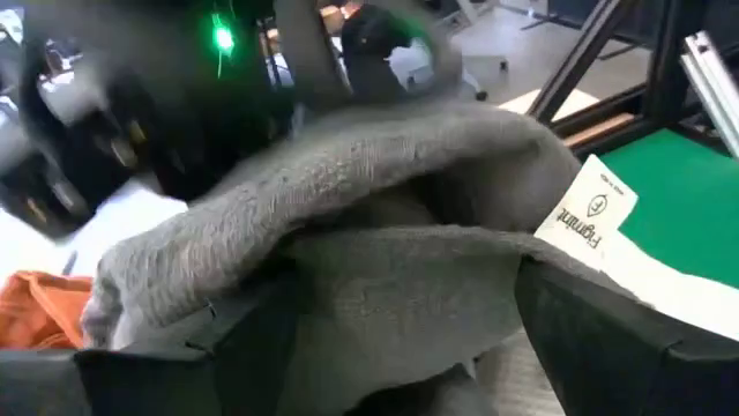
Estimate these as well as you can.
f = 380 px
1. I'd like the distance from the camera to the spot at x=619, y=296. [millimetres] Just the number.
78
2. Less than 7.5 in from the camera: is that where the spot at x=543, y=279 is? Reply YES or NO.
YES
